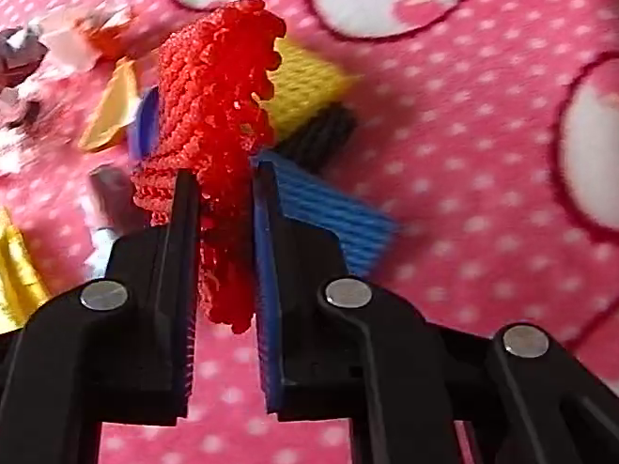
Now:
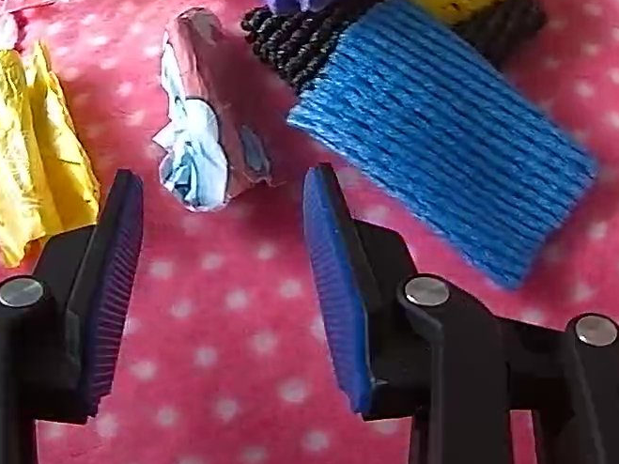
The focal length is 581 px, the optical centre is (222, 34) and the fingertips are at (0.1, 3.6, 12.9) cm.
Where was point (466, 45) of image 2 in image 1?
[284, 160]
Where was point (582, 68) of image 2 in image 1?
[393, 151]
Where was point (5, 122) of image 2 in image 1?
out of view
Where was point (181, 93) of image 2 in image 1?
[95, 227]
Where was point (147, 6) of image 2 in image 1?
[75, 167]
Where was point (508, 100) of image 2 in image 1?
[319, 193]
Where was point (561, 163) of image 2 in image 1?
[363, 229]
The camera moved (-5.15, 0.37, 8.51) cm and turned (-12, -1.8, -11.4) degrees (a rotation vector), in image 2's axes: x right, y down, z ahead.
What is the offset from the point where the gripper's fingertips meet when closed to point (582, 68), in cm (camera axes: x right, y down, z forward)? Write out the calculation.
In image 1: (393, 151)
Lens distortion: too large to triangulate
Estimated depth ≈ 19.0 cm
Right of the camera ≈ 13.7 cm
Down from the camera ≈ 1.3 cm
Offset = (right, down, depth) − fingertips = (13.7, 1.3, 19.0) − (0.1, 3.6, 12.9) = (13.6, -2.3, 6.1) cm
Is that point where the fingertips would close? no
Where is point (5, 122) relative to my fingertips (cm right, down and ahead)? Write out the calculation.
In image 1: out of view, so can't triangulate
Estimated depth ≈ 20.5 cm
Right of the camera ≈ -8.2 cm
Down from the camera ≈ 3.3 cm
Offset = (right, down, depth) − fingertips = (-8.2, 3.3, 20.5) − (0.1, 3.6, 12.9) = (-8.3, -0.3, 7.6) cm
Is that point where the fingertips would close? no
